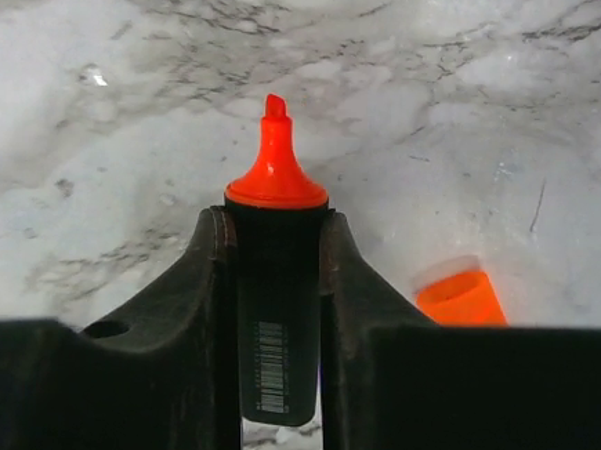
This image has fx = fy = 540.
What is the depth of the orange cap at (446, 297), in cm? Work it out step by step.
Physical size ≈ 2.9 cm
Endpoints: (416, 297), (496, 297)
Size in the image = 496 - 416 = 80 px
Distance = focal length · physical size / size in the image = 540 · 2.9 / 80 = 19.6 cm
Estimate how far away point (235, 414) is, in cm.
9.1
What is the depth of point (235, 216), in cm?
13.8
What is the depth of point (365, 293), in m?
0.087
